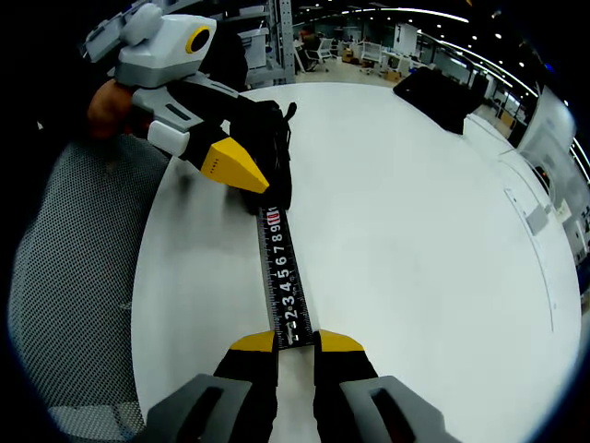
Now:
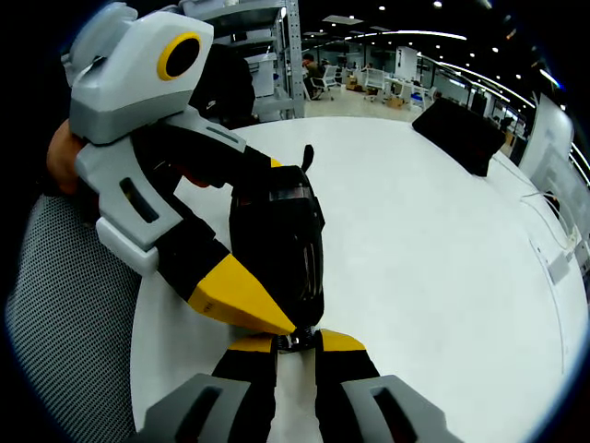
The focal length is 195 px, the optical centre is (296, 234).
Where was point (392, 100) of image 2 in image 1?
[388, 73]
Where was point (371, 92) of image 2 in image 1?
[367, 65]
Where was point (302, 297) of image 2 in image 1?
[274, 178]
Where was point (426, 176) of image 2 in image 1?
[397, 126]
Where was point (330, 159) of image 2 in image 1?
[310, 112]
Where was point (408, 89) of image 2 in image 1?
[406, 63]
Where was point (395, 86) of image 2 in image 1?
[393, 60]
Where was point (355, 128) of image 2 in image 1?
[337, 91]
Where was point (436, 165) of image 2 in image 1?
[410, 120]
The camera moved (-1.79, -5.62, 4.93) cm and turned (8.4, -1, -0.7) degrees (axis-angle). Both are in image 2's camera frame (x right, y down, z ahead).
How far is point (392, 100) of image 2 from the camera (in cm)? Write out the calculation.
In image 1: (388, 73)
Lens distortion: too large to triangulate
Depth: about 286.4 cm
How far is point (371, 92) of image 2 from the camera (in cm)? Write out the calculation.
In image 1: (367, 65)
Lens distortion: too large to triangulate
Depth: about 319.5 cm
